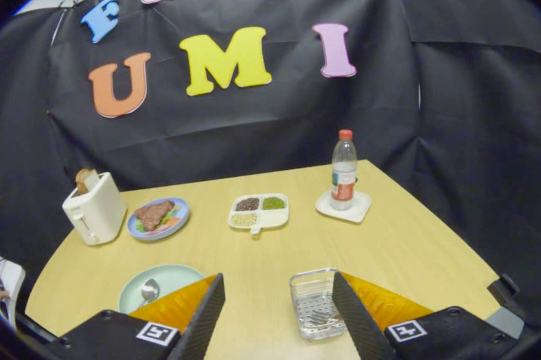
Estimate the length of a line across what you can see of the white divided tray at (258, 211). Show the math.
Real size ≈ 15.9 cm
Opposite edges: (228, 216), (288, 212)
Size in the image = √((288 - 228)² + (216 - 212)²) = 60 px
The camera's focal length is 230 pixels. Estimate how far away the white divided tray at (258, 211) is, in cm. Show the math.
Distance from the camera = focal length · real size / size in the image = 230 · 15.9 / 60 = 61.0 cm
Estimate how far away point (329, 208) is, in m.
0.58
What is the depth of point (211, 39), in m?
0.71
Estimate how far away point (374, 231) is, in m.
0.49
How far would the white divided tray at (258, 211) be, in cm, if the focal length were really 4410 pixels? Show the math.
Distance from the camera = focal length · real size / size in the image = 4410 · 15.9 / 60 = 1168.7 cm
